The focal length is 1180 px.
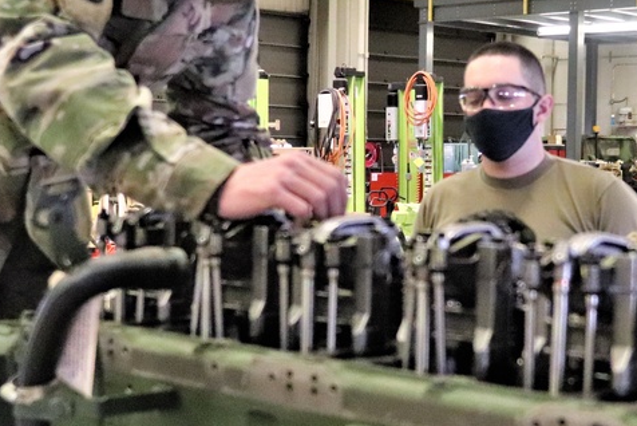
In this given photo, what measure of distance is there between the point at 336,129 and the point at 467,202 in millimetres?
8511

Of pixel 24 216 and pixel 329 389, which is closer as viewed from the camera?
pixel 329 389

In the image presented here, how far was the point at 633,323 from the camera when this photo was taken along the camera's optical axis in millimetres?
1361

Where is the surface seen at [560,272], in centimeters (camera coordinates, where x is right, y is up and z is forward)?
(29, -7, 141)

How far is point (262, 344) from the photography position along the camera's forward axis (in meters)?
1.78

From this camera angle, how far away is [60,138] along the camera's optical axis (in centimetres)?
176

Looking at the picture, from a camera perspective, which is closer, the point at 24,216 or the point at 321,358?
the point at 321,358

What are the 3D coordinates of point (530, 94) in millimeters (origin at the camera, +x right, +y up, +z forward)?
(586, 328, 3241)

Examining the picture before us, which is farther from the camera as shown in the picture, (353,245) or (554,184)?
(554,184)

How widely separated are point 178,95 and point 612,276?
131 centimetres

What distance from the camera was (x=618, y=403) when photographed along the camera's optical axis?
4.32ft

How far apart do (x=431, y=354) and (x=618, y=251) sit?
29cm

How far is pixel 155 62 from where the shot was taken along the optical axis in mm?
2326

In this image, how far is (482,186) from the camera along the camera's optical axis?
3.41 metres

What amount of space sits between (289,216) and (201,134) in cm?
69

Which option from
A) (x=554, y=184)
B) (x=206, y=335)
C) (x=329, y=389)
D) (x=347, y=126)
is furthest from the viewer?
(x=347, y=126)

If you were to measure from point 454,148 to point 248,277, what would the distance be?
12.0 meters

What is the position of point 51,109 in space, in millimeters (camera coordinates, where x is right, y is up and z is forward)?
(-386, 151, 1768)

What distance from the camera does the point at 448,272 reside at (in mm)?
1547

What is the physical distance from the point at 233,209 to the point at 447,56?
670 inches

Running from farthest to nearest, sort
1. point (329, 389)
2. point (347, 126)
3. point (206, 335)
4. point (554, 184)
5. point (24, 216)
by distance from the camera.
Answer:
point (347, 126) > point (554, 184) > point (24, 216) > point (206, 335) > point (329, 389)

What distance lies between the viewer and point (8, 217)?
7.84ft

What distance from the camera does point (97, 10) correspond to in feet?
6.51
